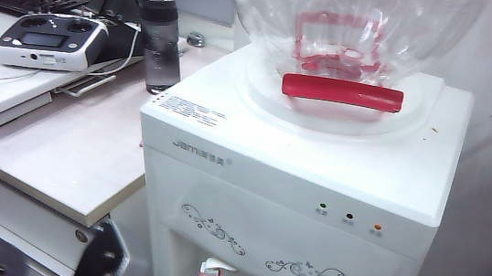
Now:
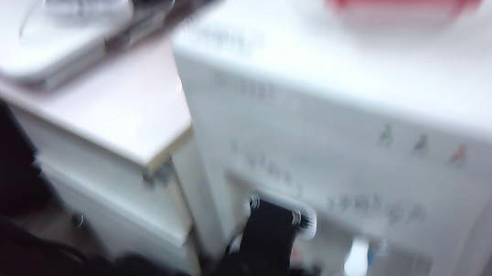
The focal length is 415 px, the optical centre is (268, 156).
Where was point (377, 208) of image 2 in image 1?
[308, 274]
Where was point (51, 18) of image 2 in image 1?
[0, 61]
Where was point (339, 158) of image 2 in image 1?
[280, 225]
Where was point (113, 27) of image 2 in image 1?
[64, 78]
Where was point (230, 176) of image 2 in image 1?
[174, 234]
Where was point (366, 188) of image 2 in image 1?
[300, 253]
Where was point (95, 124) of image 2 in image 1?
[34, 171]
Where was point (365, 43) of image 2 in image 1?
[308, 131]
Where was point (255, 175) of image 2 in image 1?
[200, 235]
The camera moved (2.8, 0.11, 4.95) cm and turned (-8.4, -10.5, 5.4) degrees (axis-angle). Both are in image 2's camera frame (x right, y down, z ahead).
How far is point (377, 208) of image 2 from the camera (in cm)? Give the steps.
Match in image 1: (308, 274)
Lens distortion: small
With the camera's turn undone = (308, 274) rotated by (8.4, 10.5, -5.4) degrees = (393, 206)
Shift in x = 393 - 377 = 16 px
Pixels from centre = 393 - 268 = 125 px
Depth = (focal length × move right - pixels from centre × move ahead) / shift = (415 × 2.8 - 125 × 4.95) / 16 = (1162 - 618.75) / 16 = 543.25 / 16 = 34.0 cm
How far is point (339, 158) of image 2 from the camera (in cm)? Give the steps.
Match in image 1: (280, 225)
Lens distortion: small
With the camera's turn undone = (280, 225) rotated by (8.4, 10.5, -5.4) degrees = (360, 159)
Shift in x = 360 - 339 = 21 px
Pixels from centre = 360 - 268 = 92 px
Depth = (focal length × move right - pixels from centre × move ahead) / shift = (415 × 2.8 - 92 × 4.95) / 21 = (1162 - 455.4) / 21 = 706.6 / 21 = 33.6 cm
